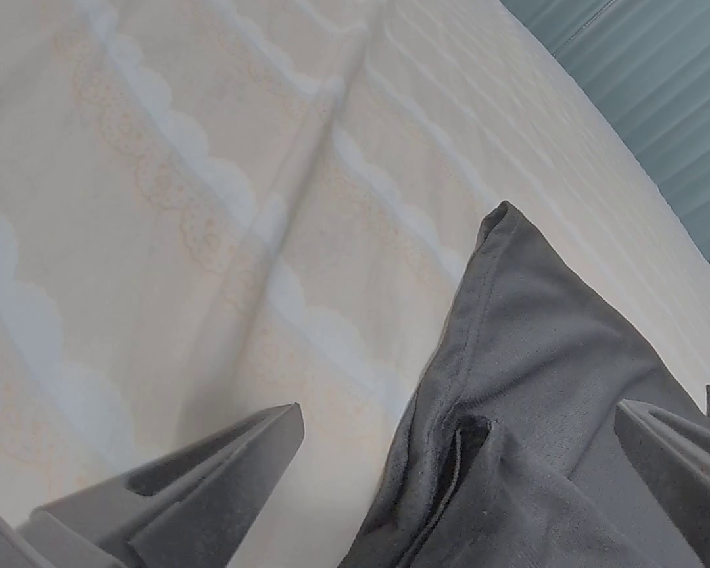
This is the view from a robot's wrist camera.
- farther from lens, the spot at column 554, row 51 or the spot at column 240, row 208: the spot at column 554, row 51
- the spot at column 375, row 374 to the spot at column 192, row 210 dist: 87 millimetres
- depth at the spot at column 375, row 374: 127 millimetres
